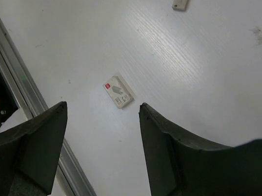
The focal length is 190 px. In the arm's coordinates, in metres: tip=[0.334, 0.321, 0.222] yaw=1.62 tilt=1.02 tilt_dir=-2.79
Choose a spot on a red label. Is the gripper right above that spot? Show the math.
Red label: pixel (107, 85)
Spot straight below the gripper: (158, 102)
Offset right in the picture: about -0.091 m
Offset up in the picture: about 0.028 m
Picture right, in the arm's axes = (cos(yaw), sin(yaw)) = (cos(1.62), sin(1.62)) = (-0.049, 0.999)
Picture up, in the arm's axes = (-sin(yaw), cos(yaw)) = (-0.999, -0.049)
Move = offset right * picture right + offset up * picture up = -0.091 * (-0.049, 0.999) + 0.028 * (-0.999, -0.049) = (-0.024, -0.092) m
Target = tip + move = (0.334, 0.321) + (-0.024, -0.092) = (0.310, 0.229) m
Distance to move = sqrt((-0.024)^2 + (-0.092)^2) = 0.095 m
Lined up (within 0.02 m)? 0.095 >= 0.02, so no
